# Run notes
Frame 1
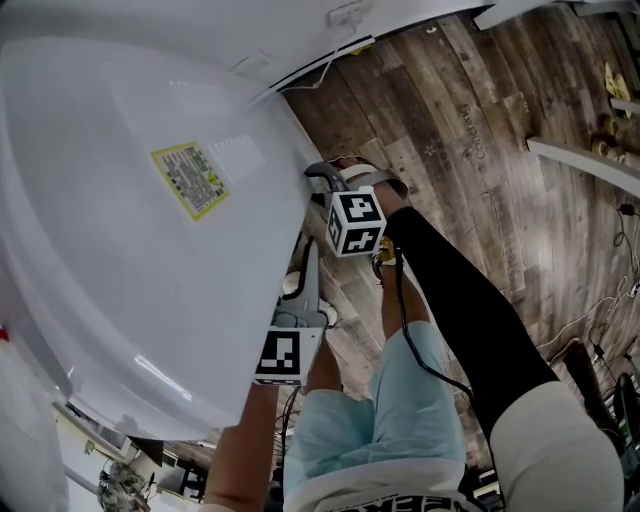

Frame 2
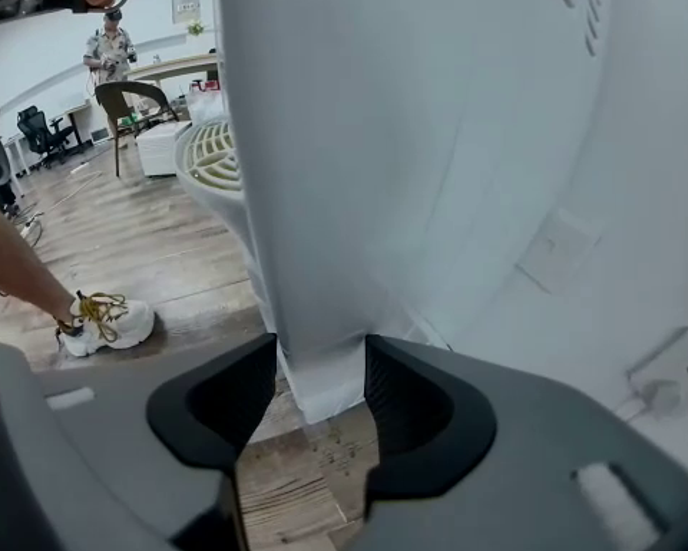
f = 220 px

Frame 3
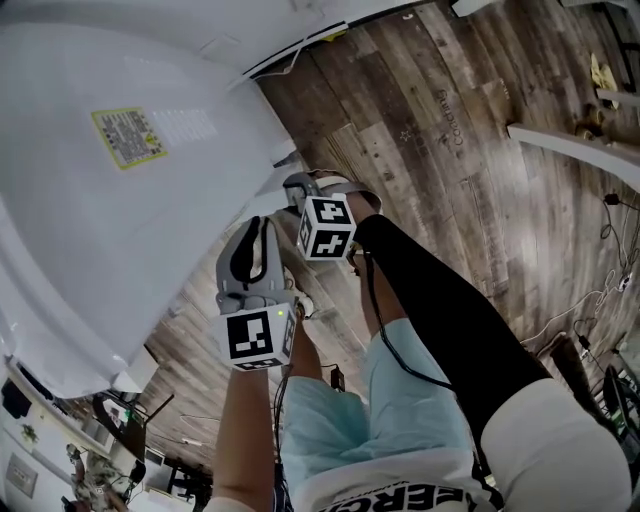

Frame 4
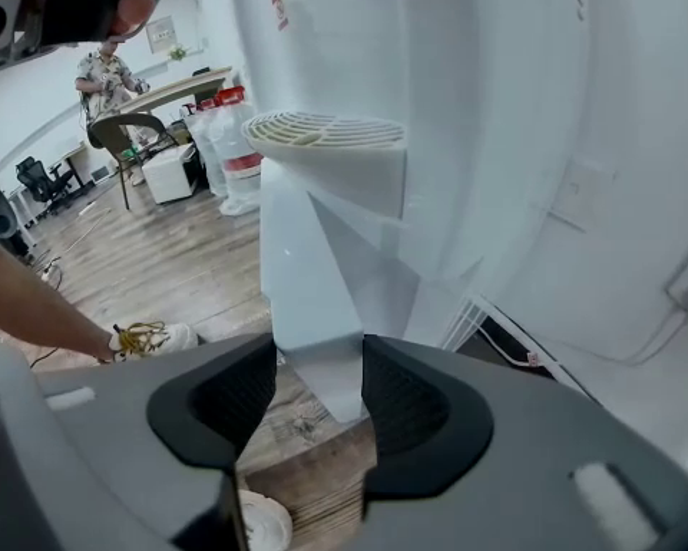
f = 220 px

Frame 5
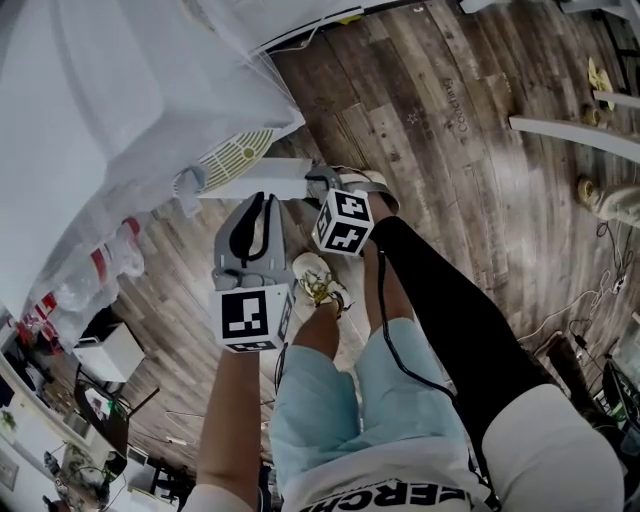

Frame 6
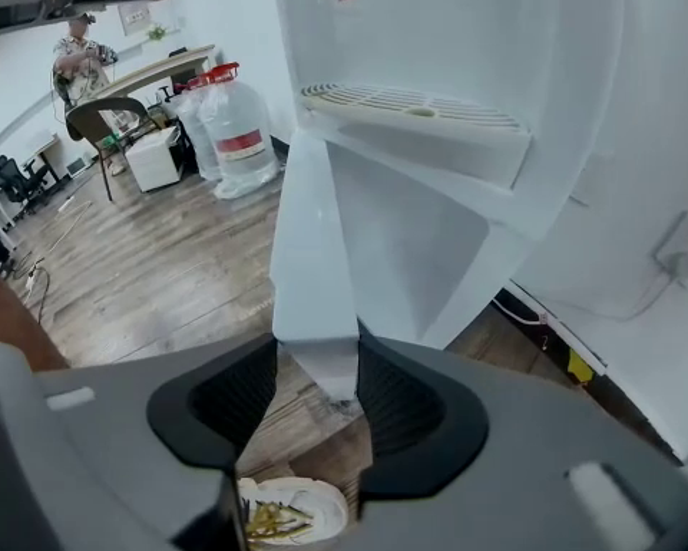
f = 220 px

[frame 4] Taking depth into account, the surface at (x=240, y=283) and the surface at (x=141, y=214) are 44.4 inches apart.
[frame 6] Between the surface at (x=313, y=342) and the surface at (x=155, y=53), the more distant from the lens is the surface at (x=155, y=53).
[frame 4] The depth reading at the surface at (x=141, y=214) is 39.3 inches.
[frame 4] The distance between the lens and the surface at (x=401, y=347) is 3.9 inches.
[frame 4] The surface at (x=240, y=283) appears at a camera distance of 23.8 inches.
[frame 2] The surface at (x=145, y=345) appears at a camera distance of 15.6 inches.
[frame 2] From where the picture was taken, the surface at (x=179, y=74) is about 44.0 inches away.
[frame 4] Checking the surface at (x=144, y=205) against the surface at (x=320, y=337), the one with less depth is the surface at (x=320, y=337).
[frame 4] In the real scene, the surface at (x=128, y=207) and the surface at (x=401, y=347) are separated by 77.1 inches, point to point.
